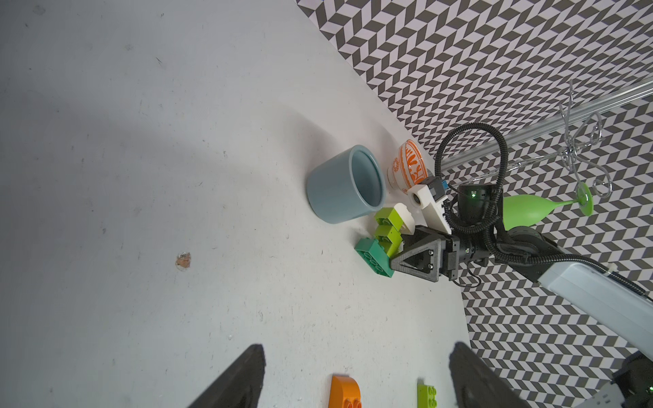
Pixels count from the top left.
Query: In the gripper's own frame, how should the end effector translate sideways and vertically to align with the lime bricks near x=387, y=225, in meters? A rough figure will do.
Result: right by 0.07 m and down by 0.08 m
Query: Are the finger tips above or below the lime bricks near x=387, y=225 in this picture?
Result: below
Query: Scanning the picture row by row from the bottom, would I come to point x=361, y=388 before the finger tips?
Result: yes
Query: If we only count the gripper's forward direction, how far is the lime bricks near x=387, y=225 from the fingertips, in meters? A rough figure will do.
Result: approx. 0.26 m
